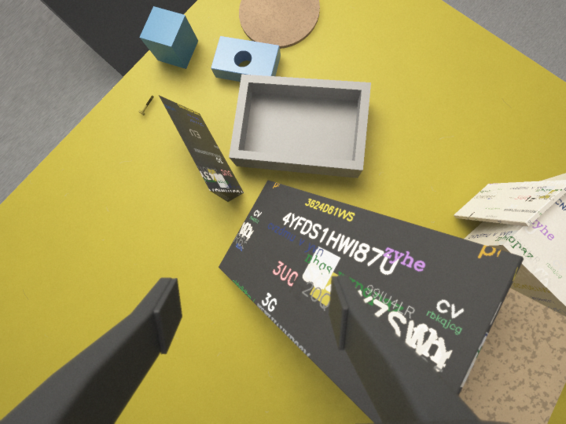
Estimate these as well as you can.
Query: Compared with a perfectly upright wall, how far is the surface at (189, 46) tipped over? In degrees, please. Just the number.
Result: 0
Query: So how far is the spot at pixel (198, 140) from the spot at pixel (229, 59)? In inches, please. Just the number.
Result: 4.2
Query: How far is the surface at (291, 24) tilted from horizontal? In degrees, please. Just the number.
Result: 0
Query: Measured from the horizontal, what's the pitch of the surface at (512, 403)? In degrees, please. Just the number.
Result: 0
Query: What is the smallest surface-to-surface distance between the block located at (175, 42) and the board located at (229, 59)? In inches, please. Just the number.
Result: 1.3
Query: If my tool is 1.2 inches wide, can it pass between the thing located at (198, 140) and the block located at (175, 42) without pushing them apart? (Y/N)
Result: Y
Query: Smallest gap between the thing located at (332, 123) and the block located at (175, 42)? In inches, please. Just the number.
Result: 3.2
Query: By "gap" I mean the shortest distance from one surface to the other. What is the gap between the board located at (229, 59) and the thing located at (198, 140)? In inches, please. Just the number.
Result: 1.9
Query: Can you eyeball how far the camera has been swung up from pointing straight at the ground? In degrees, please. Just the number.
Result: 9
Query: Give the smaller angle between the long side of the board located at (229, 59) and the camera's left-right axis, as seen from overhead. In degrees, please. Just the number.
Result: 14
